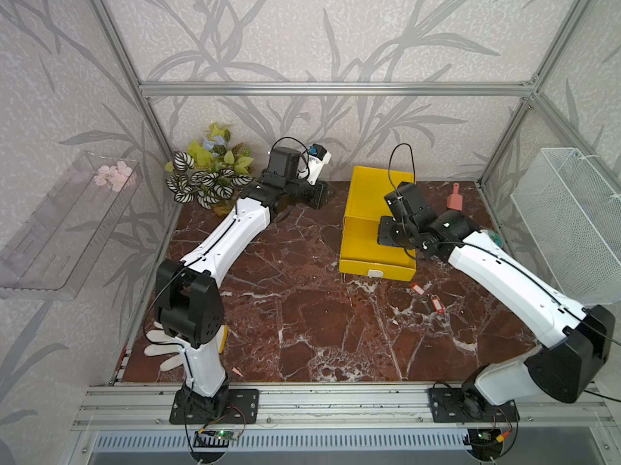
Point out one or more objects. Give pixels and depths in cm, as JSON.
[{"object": "white wire basket", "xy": [617, 258], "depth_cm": 58.9}, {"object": "pink artificial flower", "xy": [116, 177], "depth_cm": 78.2}, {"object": "pink plastic scoop", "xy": [454, 201], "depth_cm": 115.1}, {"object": "aluminium frame crossbar", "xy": [148, 90], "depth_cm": 95.2}]
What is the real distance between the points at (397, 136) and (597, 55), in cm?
54.9
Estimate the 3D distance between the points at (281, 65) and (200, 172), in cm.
39.3
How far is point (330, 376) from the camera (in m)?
0.79
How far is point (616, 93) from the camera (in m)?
0.73
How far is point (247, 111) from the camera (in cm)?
103.7
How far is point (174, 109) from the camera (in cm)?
103.0
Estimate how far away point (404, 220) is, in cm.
60.1
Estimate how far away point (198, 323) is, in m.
0.48
